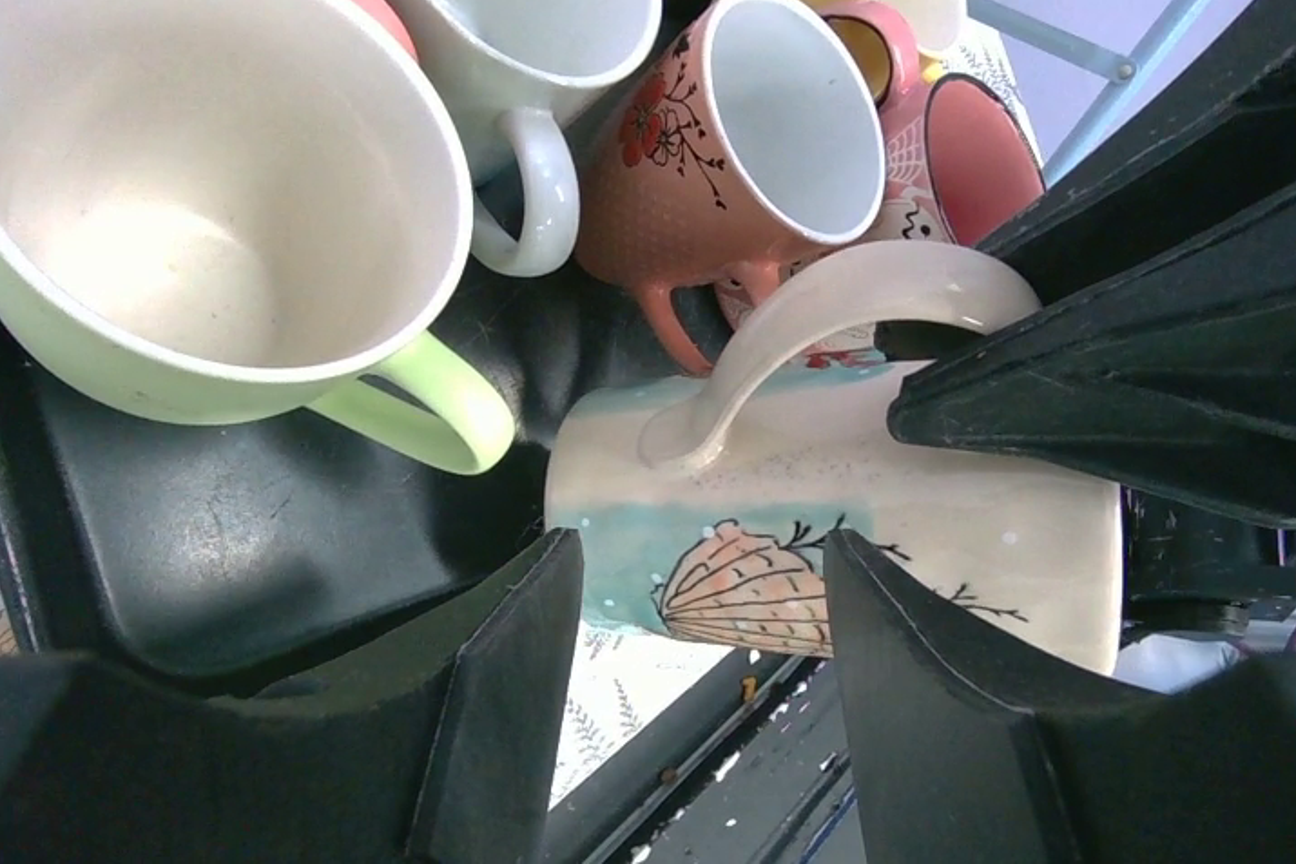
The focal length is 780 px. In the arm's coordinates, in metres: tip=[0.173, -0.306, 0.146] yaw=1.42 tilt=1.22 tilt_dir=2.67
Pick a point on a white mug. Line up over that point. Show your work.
White mug: pixel (481, 53)
Spot straight below the gripper: (432, 565)
Offset right in the picture ≈ -0.034 m (as if seen from straight overhead; perspective puts the point's pixel right of the landing spot)
Offset up in the picture ≈ 0.117 m
Picture right, in the arm's axes = (cos(yaw), sin(yaw)) = (cos(1.42), sin(1.42)) = (0.150, 0.989)
Picture up, in the arm's axes = (-sin(yaw), cos(yaw)) = (-0.989, 0.150)
Move = offset right × picture right + offset up × picture up = -0.034 × (0.150, 0.989) + 0.117 × (-0.989, 0.150) = (-0.121, -0.016) m
New position = tip + move = (0.173, -0.306) + (-0.121, -0.016) = (0.052, -0.322) m
Distance to move = √((-0.121)² + (-0.016)²) = 0.122 m
Lined up before the move (within 0.02 m)? 0.122 ≥ 0.02, so no
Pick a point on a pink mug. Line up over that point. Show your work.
Pink mug: pixel (733, 180)
Spot straight below the gripper: (432, 565)
Offset right in the picture ≈ 0.038 m
Offset up in the picture ≈ 0.106 m
Picture right, in the arm's axes = (cos(yaw), sin(yaw)) = (cos(1.42), sin(1.42)) = (0.150, 0.989)
Picture up, in the arm's axes = (-sin(yaw), cos(yaw)) = (-0.989, 0.150)
Move = offset right × picture right + offset up × picture up = 0.038 × (0.150, 0.989) + 0.106 × (-0.989, 0.150) = (-0.099, 0.053) m
New position = tip + move = (0.173, -0.306) + (-0.099, 0.053) = (0.074, -0.253) m
Distance to move = √((-0.099)² + 0.053²) = 0.112 m
Lined up before the move (within 0.02 m)? 0.112 ≥ 0.02, so no
